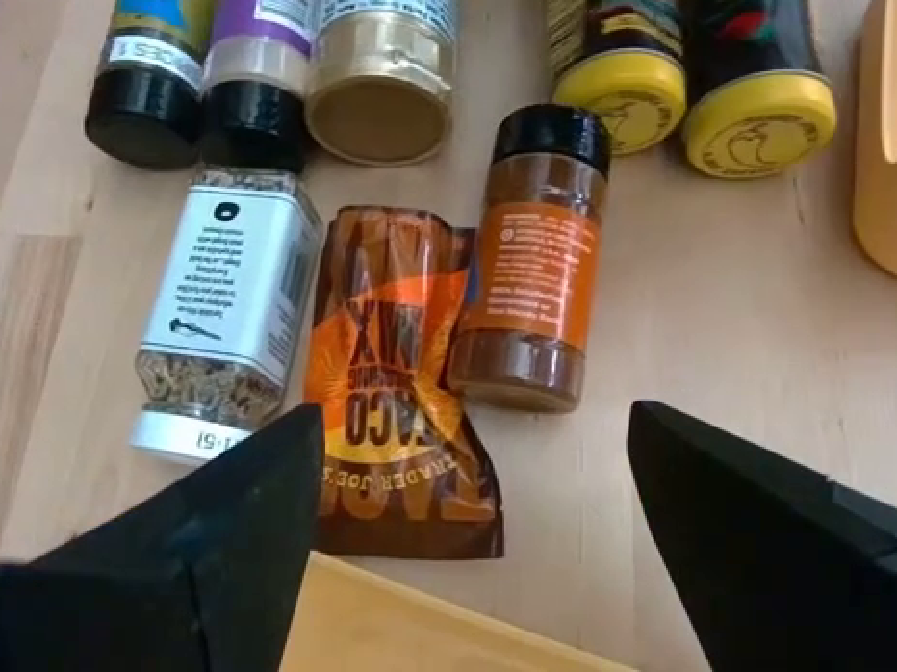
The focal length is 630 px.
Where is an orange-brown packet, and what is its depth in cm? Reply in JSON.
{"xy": [410, 505], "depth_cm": 21.0}
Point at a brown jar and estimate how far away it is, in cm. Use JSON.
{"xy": [518, 347], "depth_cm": 20.0}
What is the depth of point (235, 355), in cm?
20.7
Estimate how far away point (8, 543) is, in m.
0.239
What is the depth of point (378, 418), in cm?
21.6
